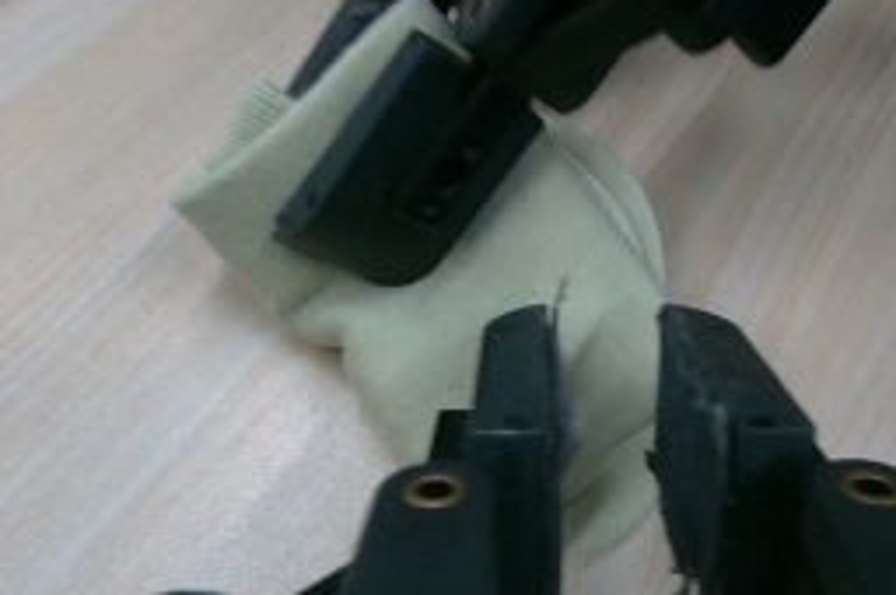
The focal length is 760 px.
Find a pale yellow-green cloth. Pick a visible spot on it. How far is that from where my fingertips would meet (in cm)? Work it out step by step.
Where the fingertips would meet: at (610, 365), depth ≈ 11.4 cm
Pale yellow-green cloth: at (565, 236), depth ≈ 11.2 cm
Ahead = object depth - fingertip depth = 11.2 - 11.4 = -0.2 cm
Right of the fingertips ≈ -0.7 cm
Down from the fingertips ≈ -1.9 cm
Straight-line distance = √(ahead² + right² + down²) = √((-0.2)² + (-0.7)² + (-1.9)²) = 2.0 cm
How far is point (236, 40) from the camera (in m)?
0.17
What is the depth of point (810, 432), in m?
0.07
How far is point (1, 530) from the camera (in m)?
0.12
